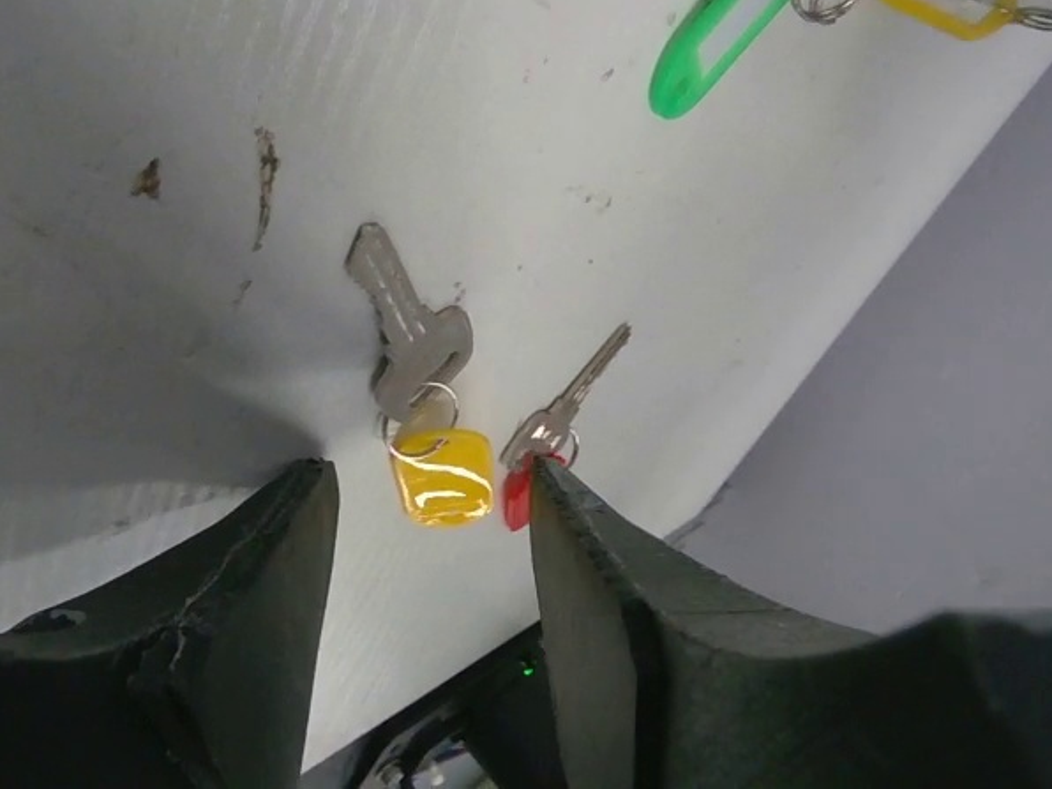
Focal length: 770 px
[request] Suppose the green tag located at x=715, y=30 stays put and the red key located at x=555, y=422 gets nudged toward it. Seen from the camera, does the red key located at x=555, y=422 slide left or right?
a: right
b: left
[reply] a
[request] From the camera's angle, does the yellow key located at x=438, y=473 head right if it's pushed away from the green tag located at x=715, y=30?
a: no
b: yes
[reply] a
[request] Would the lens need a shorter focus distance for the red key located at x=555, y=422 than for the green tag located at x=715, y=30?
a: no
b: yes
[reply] a
